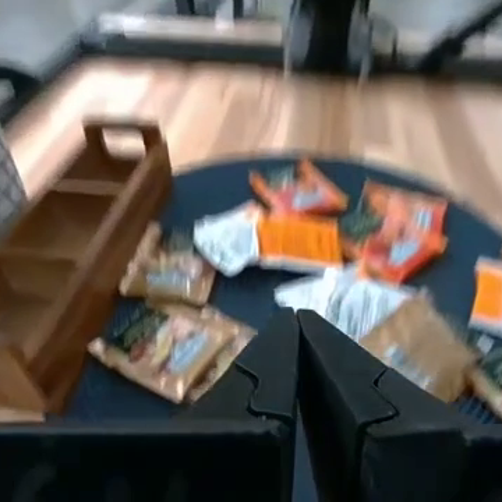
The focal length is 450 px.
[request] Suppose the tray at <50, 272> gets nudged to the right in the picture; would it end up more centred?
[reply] yes
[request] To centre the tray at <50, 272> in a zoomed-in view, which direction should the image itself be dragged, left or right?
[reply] right
